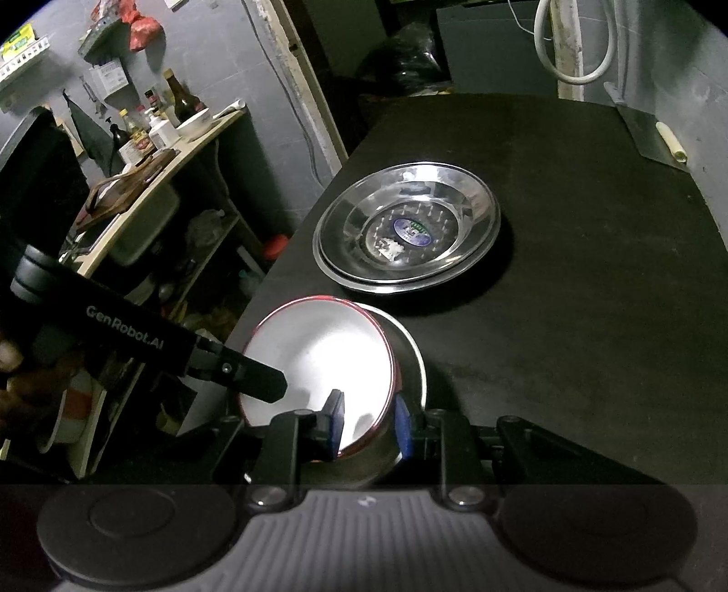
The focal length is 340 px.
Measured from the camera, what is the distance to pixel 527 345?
21.8 centimetres

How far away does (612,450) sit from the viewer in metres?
0.157

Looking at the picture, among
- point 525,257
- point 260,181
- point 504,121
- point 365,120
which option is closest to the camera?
point 525,257

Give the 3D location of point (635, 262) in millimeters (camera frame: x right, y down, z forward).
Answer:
(231, -47, 223)

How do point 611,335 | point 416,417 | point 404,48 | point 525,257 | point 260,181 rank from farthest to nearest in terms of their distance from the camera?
point 404,48, point 260,181, point 525,257, point 611,335, point 416,417

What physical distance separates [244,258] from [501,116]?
1.198m

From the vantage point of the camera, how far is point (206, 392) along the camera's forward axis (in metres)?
0.278

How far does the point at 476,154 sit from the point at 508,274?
0.200m

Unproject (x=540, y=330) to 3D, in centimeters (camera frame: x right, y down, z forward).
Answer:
(12.2, 1.0, 22.1)

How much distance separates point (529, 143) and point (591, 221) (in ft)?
0.529

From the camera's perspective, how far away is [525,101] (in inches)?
17.03

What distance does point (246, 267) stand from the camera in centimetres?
139.3

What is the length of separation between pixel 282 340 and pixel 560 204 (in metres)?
0.288

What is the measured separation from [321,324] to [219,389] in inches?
6.05

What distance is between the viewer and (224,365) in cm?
13.3

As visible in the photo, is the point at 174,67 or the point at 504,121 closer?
the point at 504,121

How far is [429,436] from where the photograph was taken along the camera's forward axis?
97mm

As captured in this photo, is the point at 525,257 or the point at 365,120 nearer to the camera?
the point at 525,257

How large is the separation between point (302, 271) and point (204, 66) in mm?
1017

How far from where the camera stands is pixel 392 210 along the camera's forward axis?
1.063ft

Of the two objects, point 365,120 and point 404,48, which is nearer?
point 404,48

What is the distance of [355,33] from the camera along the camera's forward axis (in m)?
1.421

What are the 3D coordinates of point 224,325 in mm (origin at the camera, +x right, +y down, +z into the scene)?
(-557, 35, 1209)
